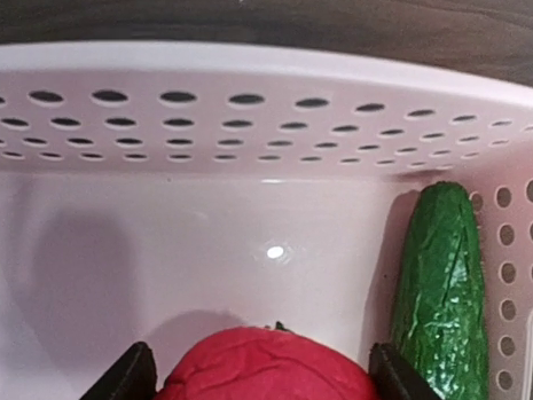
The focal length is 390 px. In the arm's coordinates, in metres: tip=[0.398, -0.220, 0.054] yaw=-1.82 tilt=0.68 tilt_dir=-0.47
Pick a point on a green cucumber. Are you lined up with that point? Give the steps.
Green cucumber: at (438, 324)
Going straight down, the gripper lands at: (260, 364)
Offset right in the image ≈ 0.066 m
Offset up in the image ≈ 0.002 m
Image right, in the arm's axes = (cos(yaw), sin(yaw)) = (cos(-1.82), sin(-1.82)) = (-0.247, -0.969)
Image up, in the arm's axes = (-sin(yaw), cos(yaw)) = (0.969, -0.247)
Move = offset right * image right + offset up * image up = 0.066 * (-0.247, -0.969) + 0.002 * (0.969, -0.247) = (-0.014, -0.064) m
Goal = tip + move = (0.398, -0.220) + (-0.014, -0.064) = (0.384, -0.284) m
Distance to move = sqrt((-0.014)^2 + (-0.064)^2) = 0.066 m
Lined up (within 0.02 m)? 0.066 >= 0.02, so no
